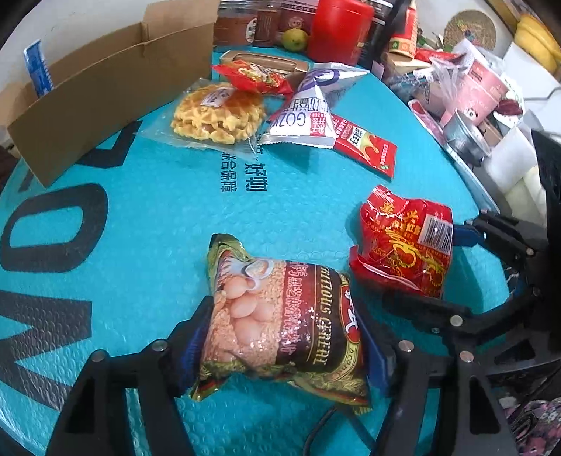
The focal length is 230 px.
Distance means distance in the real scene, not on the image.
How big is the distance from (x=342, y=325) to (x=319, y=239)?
7.7 centimetres

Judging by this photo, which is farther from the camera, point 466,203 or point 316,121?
point 466,203

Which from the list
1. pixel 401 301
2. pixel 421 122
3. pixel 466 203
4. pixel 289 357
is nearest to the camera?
pixel 289 357

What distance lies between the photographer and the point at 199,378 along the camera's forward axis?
0.07 metres

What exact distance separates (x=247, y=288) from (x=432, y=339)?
5.74 inches

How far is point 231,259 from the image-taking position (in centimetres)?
10.3

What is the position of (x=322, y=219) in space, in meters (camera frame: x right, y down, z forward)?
(0.030, -0.006, 0.160)

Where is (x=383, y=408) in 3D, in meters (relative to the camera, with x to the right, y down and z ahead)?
(0.066, 0.113, 0.098)

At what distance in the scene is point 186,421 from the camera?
0.266ft

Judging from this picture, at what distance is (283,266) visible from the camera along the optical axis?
0.09 m

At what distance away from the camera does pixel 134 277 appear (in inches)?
4.59

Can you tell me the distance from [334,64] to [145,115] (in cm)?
20.4

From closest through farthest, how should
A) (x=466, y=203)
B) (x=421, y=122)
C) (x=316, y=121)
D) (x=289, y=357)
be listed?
(x=289, y=357), (x=316, y=121), (x=466, y=203), (x=421, y=122)

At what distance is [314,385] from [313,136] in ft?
0.53

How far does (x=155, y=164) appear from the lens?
0.526ft

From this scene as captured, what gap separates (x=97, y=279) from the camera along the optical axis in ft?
0.36

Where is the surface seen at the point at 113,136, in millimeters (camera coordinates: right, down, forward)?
(-169, -96, 171)

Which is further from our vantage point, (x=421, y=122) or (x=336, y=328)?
(x=421, y=122)

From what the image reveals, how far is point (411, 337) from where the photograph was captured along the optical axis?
0.12 metres

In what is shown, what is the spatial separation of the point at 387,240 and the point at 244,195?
101mm

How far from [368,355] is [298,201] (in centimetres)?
11.5

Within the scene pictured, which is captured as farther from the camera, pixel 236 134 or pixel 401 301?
pixel 236 134

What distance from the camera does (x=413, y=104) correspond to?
0.31m
